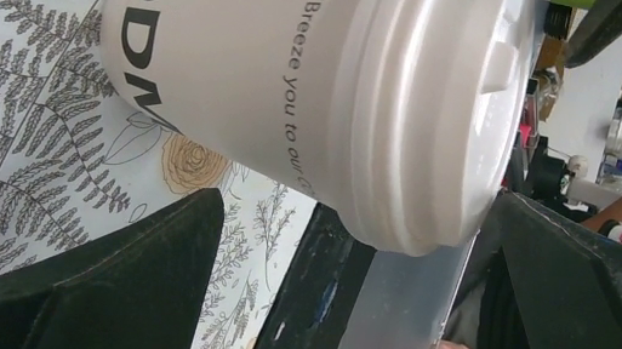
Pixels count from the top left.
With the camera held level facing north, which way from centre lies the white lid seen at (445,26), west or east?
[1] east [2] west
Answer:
1
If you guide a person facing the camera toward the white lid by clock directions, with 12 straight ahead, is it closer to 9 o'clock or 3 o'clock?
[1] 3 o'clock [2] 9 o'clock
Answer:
2
